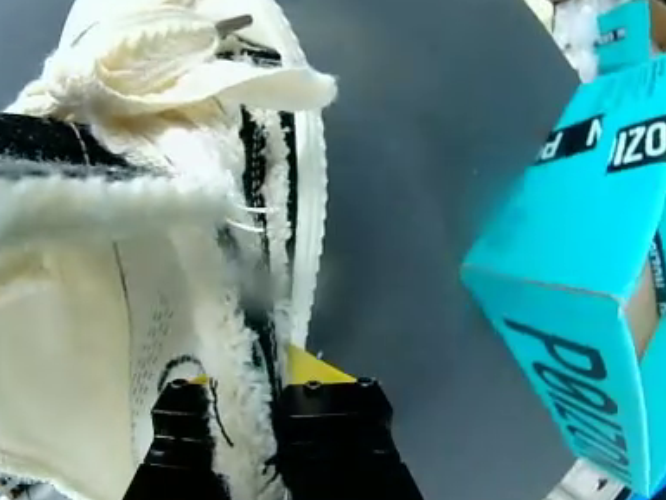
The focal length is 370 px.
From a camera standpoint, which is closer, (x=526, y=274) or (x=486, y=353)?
(x=526, y=274)

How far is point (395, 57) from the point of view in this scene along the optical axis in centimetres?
26.1

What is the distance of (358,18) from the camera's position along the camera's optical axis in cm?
25.1

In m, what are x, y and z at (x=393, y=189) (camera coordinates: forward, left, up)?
(0.266, -0.045, 0.044)

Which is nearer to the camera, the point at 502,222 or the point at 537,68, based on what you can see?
the point at 502,222

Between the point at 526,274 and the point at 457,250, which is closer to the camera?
the point at 526,274

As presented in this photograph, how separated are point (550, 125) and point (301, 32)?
0.26 m

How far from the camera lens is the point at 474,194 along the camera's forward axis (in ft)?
0.94

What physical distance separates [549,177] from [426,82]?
0.13 m

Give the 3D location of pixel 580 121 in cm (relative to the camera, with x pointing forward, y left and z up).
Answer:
(27.3, -24.0, 11.1)

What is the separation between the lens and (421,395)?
0.29 metres

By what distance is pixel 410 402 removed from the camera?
0.935ft

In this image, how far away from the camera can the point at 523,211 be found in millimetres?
264

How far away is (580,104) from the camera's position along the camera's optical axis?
0.961ft

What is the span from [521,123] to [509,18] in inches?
4.69

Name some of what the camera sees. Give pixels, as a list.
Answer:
- shoe [101, 326]

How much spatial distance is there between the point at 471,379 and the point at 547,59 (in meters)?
0.33

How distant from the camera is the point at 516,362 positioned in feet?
1.03
